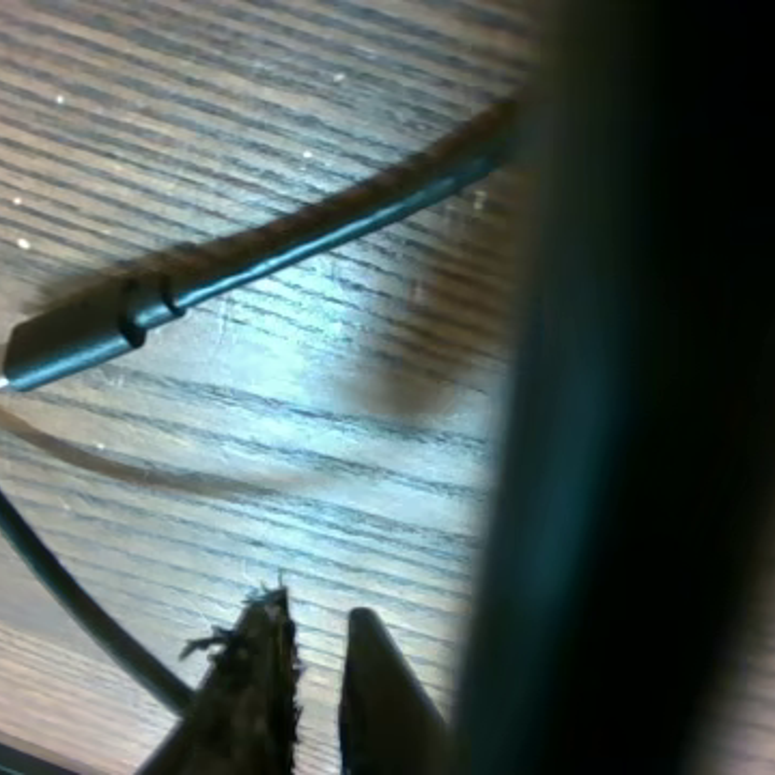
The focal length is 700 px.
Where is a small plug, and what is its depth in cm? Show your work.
Pixel: (97, 326)
Edges: (63, 307), (88, 366)
Size in pixels = √((88 - 63)² + (366 - 307)²) = 64 px
True size ≈ 1.0 cm
Distance = focal length × true size / size in pixels = 700 × 1.0 / 64 = 10.9 cm
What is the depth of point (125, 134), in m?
0.091
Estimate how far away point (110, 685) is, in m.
0.188
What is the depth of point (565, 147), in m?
0.079
